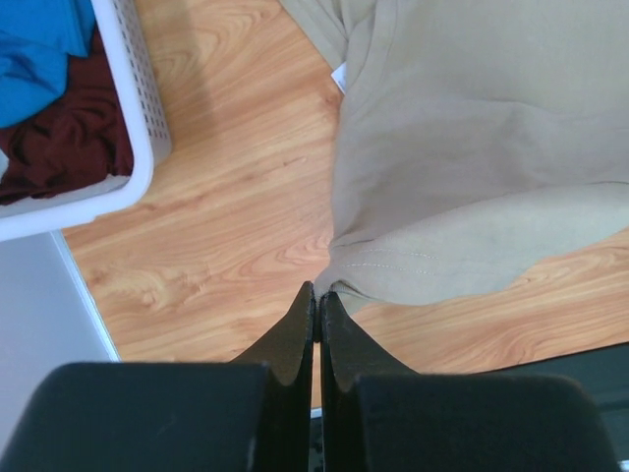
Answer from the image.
- d(the dark t-shirt @ (59, 152), the surface at (44, 352)): 22.2 cm
- depth of the surface at (527, 227): 27.0 cm
- the dark t-shirt @ (59, 152) observed depth: 34.9 cm
- closer to camera (the surface at (585, 364) vs the surface at (564, 144)): The surface at (564, 144)
- the surface at (315, 19) camera range: 32.4 cm
- range the surface at (585, 364) to the surface at (527, 227): 17.8 cm
- the surface at (612, 188) distance from lens: 27.6 cm
- closest between the surface at (44, 352) and the surface at (339, 167): The surface at (339, 167)
